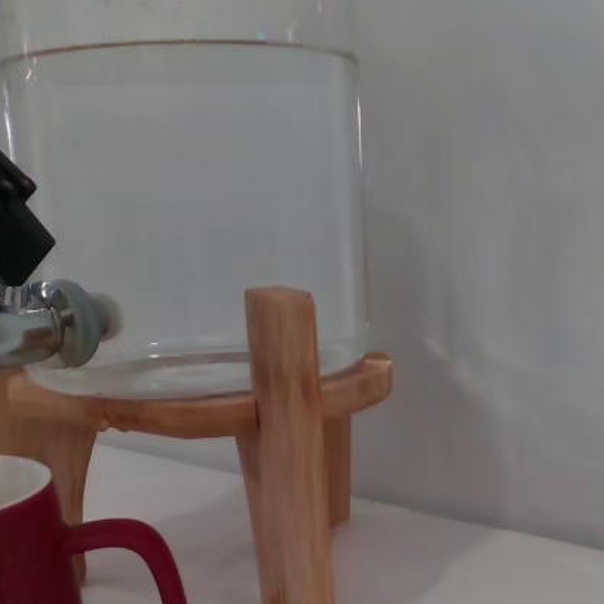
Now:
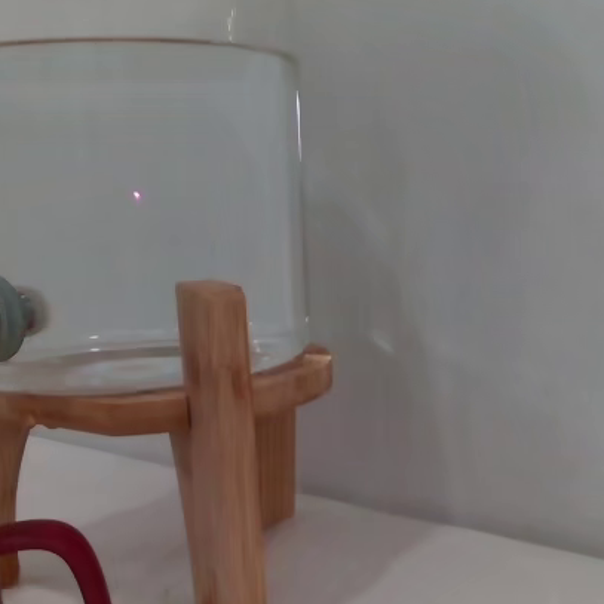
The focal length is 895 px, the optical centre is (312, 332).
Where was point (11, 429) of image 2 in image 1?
[80, 433]
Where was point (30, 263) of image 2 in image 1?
[104, 271]
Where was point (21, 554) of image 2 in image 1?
[91, 554]
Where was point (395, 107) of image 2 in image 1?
[451, 114]
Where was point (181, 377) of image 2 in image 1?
[250, 382]
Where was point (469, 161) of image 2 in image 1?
[526, 166]
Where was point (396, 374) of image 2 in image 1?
[453, 379]
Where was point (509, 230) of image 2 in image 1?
[567, 235]
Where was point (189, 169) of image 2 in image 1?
[255, 179]
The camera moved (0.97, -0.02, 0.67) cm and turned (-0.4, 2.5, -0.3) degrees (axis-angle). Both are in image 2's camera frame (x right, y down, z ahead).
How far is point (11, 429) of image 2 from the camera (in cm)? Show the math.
In image 1: (80, 433)
Lens distortion: small
Corrected for the turn = (80, 433) rotated by (0.4, -2.5, 0.3) degrees = (37, 427)
Shift in x = 37 − 11 = 26 px
Pixels from centre = 37 − 312 = -275 px
Depth = (focal length × move right − pixels from centre × move ahead) / shift = (895 × 0.97 − (-275) × 0.67) / 26 = (868.15 − (-184.25)) / 26 = 1052.4 / 26 = 40.5 cm
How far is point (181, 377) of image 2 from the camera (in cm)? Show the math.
In image 1: (250, 382)
Lens distortion: small
Corrected for the turn = (250, 382) rotated by (0.4, -2.5, 0.3) degrees = (210, 375)
Shift in x = 210 − 181 = 29 px
Pixels from centre = 210 − 312 = -102 px
Depth = (focal length × move right − pixels from centre × move ahead) / shift = (895 × 0.97 − (-102) × 0.67) / 29 = (868.15 − (-68.34)) / 29 = 936.49 / 29 = 32.3 cm
